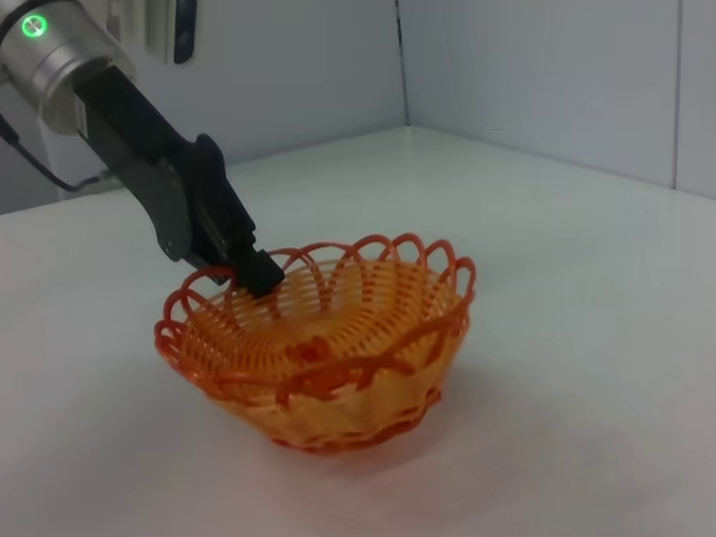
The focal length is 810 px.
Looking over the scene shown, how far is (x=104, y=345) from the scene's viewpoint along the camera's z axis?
1.563 feet

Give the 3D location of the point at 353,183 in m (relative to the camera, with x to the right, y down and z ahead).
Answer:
(-0.004, -0.079, 0.750)

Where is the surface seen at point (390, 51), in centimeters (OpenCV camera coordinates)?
(3.7, -24.9, 93.1)

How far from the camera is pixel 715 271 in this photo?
1.562 feet

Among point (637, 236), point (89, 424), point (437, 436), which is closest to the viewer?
point (437, 436)

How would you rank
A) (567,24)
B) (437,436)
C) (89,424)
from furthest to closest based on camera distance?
(567,24)
(89,424)
(437,436)

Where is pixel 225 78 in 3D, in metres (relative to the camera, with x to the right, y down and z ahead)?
(-0.140, -0.201, 0.860)

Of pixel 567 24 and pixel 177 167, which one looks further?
pixel 567 24

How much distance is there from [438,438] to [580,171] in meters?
0.416

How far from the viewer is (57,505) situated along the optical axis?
0.336 metres

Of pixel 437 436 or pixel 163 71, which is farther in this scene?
pixel 163 71

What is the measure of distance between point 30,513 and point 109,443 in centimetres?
5.0

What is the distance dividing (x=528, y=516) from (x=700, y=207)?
365 millimetres

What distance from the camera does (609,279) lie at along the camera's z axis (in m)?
0.481

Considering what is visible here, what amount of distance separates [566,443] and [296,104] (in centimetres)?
64.1

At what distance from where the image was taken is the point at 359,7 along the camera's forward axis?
90.0cm

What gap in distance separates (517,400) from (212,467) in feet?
0.451

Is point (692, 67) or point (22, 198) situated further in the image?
point (22, 198)

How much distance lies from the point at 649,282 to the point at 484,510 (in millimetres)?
226

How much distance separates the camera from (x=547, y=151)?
2.468ft

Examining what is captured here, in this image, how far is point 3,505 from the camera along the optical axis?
34.0 cm

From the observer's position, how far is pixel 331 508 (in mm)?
313

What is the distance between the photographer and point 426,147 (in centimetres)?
85.2
